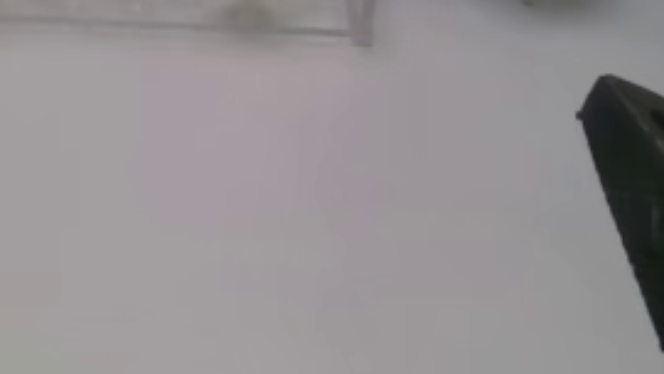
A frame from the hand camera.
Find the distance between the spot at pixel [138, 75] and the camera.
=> about 37.6 centimetres
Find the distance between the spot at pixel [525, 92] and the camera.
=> about 40.4 centimetres
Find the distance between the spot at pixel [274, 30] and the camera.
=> about 41.4 centimetres
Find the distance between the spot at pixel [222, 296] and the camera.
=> about 28.9 centimetres
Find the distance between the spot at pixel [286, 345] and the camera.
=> about 27.9 centimetres
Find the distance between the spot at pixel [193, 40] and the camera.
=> about 40.2 centimetres
